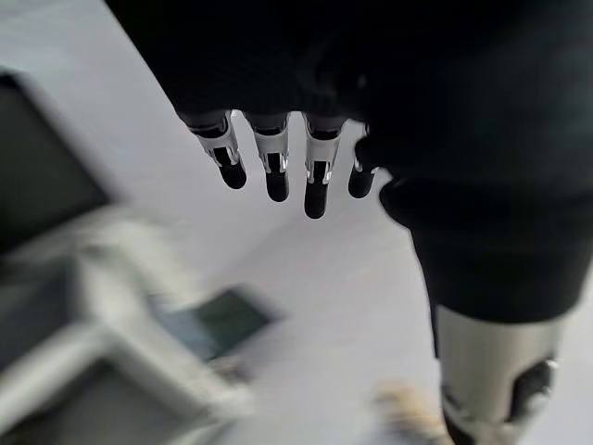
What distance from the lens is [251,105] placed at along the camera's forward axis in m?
0.076

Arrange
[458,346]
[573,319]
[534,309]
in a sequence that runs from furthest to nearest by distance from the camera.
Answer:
[573,319] > [458,346] > [534,309]

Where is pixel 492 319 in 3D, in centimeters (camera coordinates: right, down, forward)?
(5.4, 2.2, 8.2)

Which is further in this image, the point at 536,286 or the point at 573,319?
the point at 573,319

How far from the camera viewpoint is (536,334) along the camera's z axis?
0.082 metres

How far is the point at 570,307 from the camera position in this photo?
75mm

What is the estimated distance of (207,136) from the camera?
0.114 m

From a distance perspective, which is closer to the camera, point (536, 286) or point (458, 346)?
point (536, 286)

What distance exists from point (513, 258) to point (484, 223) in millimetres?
13

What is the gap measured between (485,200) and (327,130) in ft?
0.263

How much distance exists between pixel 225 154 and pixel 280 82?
7.5 cm

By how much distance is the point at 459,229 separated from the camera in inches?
2.50

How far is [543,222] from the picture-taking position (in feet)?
0.193

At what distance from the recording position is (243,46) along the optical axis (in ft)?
0.197

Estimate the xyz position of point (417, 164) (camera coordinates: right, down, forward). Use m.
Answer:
(0.024, -0.016, 0.060)

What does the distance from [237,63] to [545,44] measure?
5.6cm

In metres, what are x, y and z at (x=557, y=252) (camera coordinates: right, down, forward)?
(0.055, 0.002, 0.063)

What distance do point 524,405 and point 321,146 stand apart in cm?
13.8

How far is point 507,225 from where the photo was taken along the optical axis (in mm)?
60

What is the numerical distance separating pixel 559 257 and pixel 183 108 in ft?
0.333

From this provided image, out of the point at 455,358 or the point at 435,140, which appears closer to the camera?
the point at 435,140

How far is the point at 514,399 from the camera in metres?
0.112

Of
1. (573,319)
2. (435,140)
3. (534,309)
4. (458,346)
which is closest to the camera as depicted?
(435,140)
